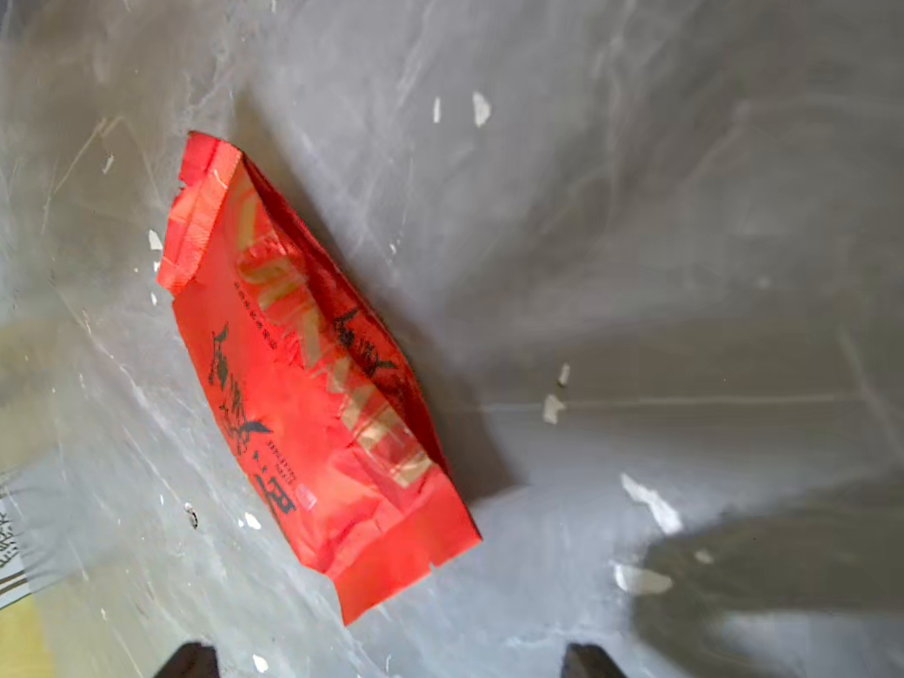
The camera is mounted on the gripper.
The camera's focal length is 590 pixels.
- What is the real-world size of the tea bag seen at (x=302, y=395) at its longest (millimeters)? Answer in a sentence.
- Physically, the tea bag seen at (x=302, y=395) is about 103 mm in length.
